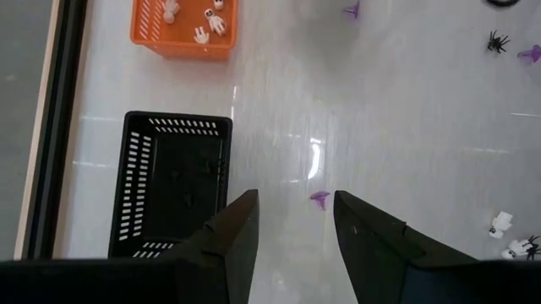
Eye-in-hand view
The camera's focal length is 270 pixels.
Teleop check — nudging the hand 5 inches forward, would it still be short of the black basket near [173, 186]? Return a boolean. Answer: True
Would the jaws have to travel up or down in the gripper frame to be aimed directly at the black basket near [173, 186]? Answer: Down
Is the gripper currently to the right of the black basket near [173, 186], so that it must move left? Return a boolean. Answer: True
